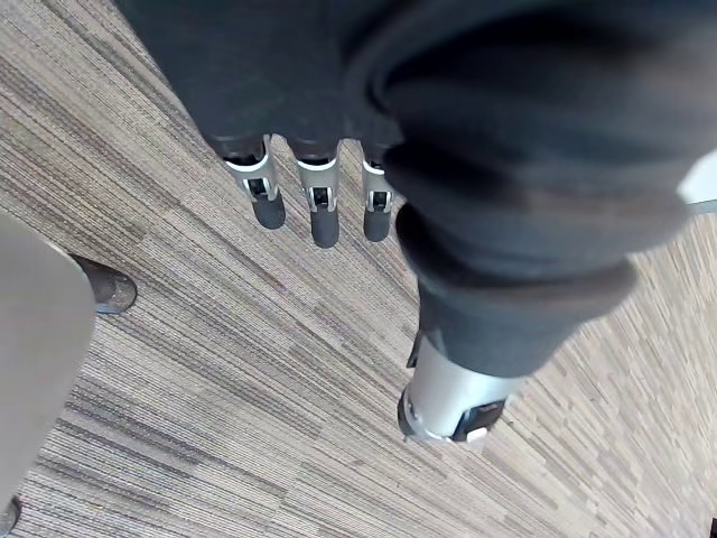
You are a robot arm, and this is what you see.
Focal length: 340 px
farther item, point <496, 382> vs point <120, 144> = point <120, 144>
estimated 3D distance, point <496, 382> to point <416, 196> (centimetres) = 8.3
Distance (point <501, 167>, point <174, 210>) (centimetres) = 59.1
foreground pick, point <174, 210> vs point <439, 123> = point <439, 123>
